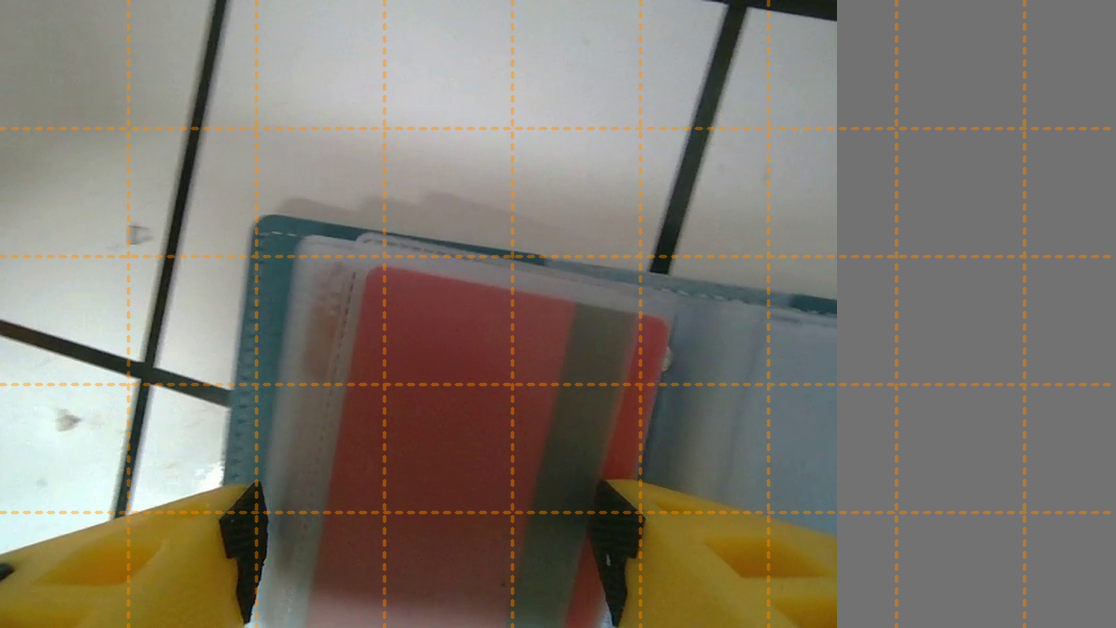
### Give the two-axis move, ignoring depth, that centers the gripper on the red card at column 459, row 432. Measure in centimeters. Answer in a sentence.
Shift it 0.5 cm to the right and 1.5 cm up.

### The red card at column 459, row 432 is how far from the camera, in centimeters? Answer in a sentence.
Its depth is about 9.0 cm.

